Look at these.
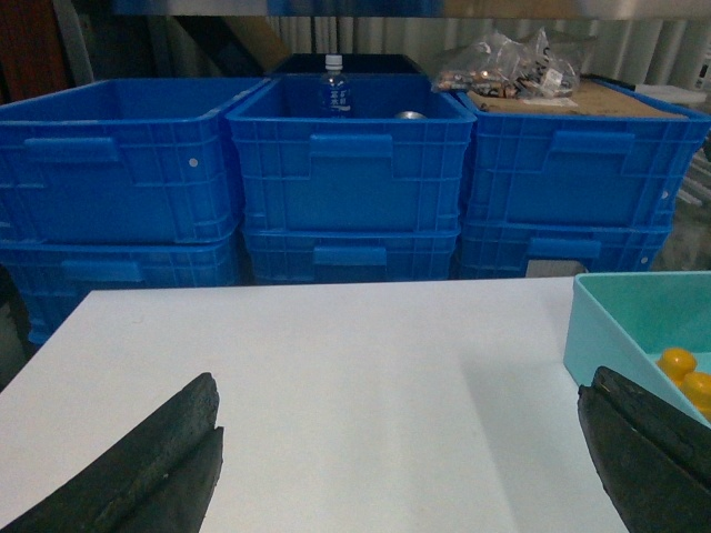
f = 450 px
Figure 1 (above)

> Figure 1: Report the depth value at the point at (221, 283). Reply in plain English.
The scene depth at the point at (221, 283) is 625 millimetres.
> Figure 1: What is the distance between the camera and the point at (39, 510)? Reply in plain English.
The distance between the lens and the point at (39, 510) is 64 millimetres.
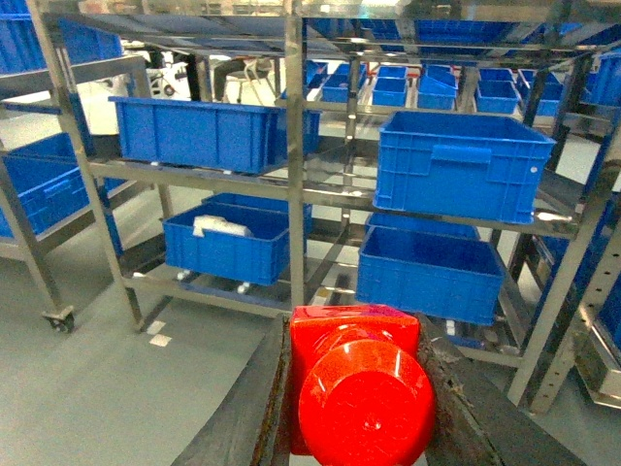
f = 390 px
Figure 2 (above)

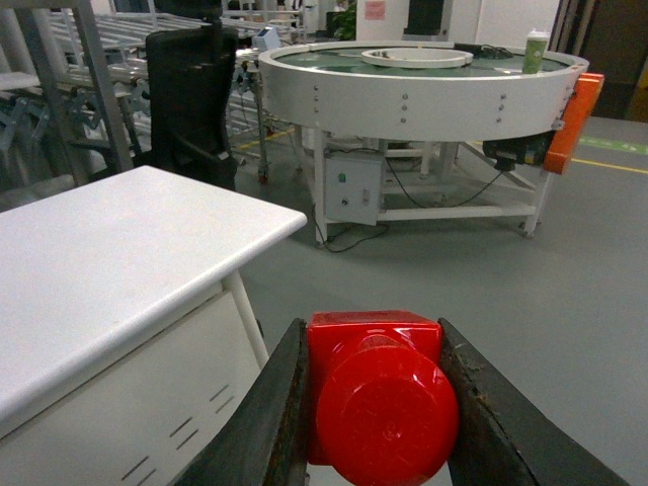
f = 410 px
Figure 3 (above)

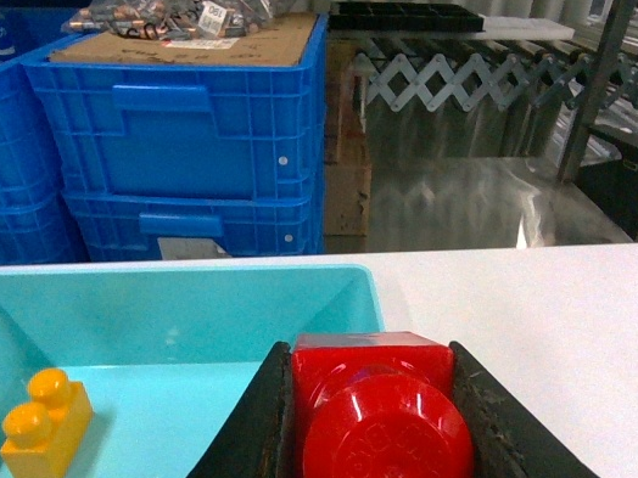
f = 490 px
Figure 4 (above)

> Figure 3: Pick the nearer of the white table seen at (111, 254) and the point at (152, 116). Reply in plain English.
When the white table seen at (111, 254) and the point at (152, 116) are compared by distance to the camera, the closer is the white table seen at (111, 254).
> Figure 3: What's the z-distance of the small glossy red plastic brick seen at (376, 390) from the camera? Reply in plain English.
From where the picture was taken, the small glossy red plastic brick seen at (376, 390) is about 74 millimetres away.
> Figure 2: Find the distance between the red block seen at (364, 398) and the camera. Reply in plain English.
The camera sees the red block seen at (364, 398) at a depth of 70 millimetres.
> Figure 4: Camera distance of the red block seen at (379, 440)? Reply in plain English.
Measured from the camera, the red block seen at (379, 440) is 71 millimetres away.
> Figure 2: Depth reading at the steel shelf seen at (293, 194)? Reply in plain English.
The steel shelf seen at (293, 194) appears at a camera distance of 975 millimetres.
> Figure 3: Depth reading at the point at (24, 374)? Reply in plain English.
The estimated depth of the point at (24, 374) from the camera is 432 millimetres.
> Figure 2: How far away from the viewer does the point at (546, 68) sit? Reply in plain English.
The camera sees the point at (546, 68) at a depth of 1258 millimetres.
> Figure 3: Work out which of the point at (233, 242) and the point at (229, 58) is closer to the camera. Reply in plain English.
Of the point at (233, 242) and the point at (229, 58), nearest the camera position is the point at (233, 242).
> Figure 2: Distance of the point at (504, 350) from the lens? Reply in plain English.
Measured from the camera, the point at (504, 350) is 1072 millimetres away.
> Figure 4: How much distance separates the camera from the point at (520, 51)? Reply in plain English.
By my estimate, the point at (520, 51) is 1502 millimetres from the camera.
